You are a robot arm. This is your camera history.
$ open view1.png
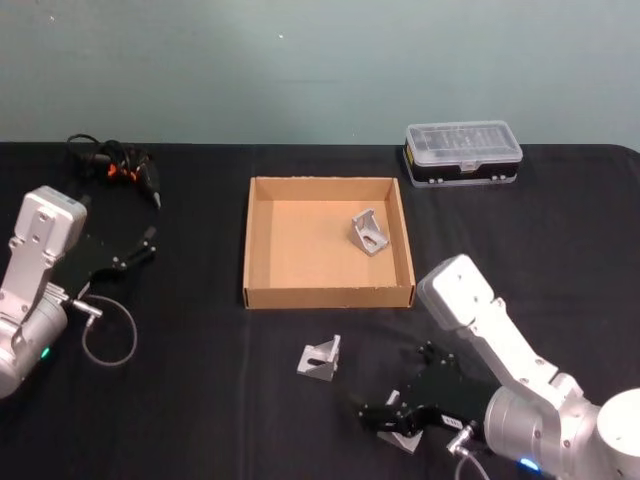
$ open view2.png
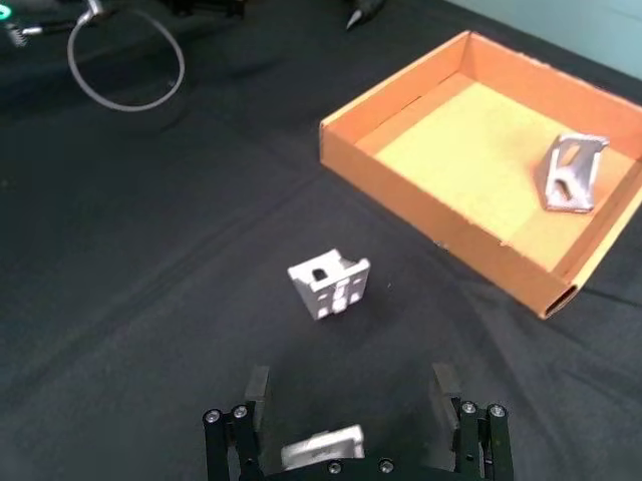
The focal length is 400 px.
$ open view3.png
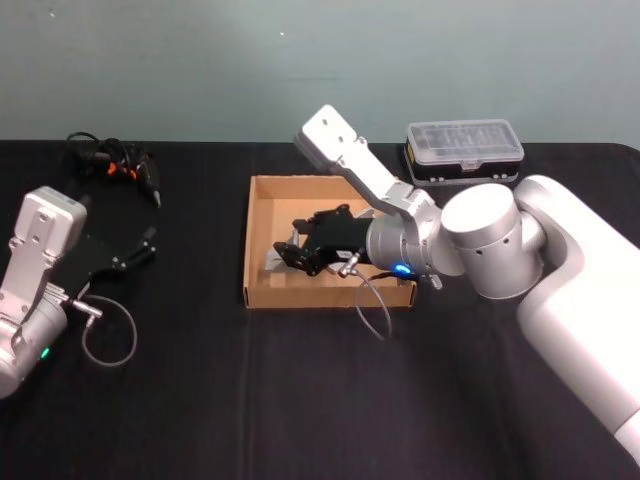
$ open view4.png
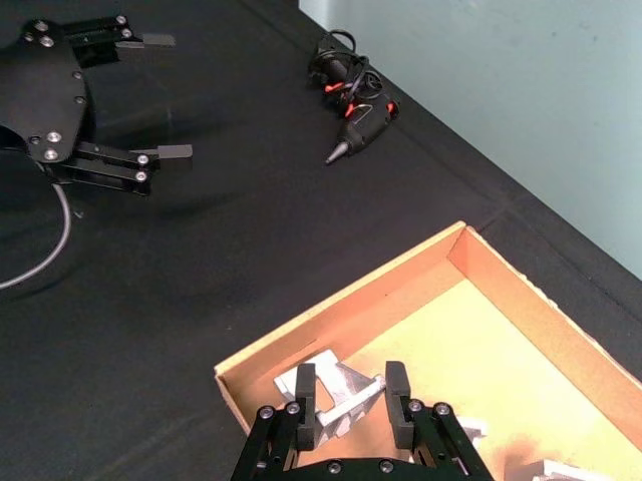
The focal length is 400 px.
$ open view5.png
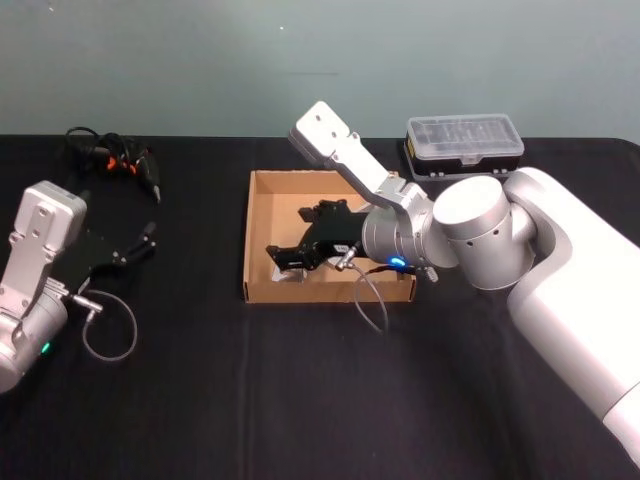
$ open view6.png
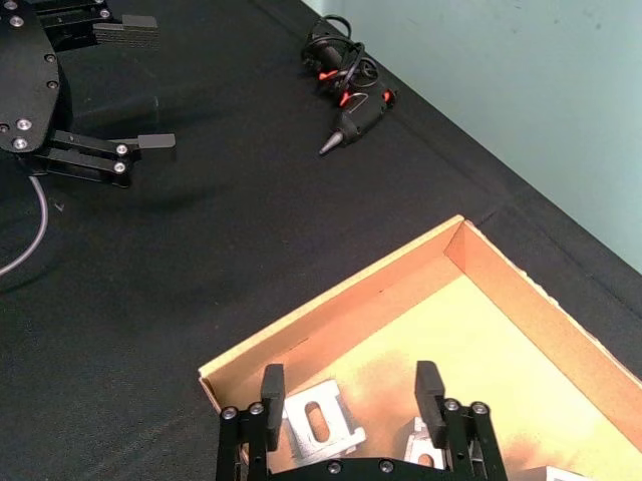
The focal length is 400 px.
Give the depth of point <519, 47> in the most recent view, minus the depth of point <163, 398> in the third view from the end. 360 mm
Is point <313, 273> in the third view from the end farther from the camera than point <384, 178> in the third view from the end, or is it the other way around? point <384, 178> in the third view from the end
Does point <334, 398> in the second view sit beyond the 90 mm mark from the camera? yes
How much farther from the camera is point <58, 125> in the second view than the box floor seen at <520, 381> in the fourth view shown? 78 mm
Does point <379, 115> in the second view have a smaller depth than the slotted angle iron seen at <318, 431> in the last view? no
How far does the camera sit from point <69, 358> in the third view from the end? around 238 mm
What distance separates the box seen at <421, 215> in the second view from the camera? around 274 mm
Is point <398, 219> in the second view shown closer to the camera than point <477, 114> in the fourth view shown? yes
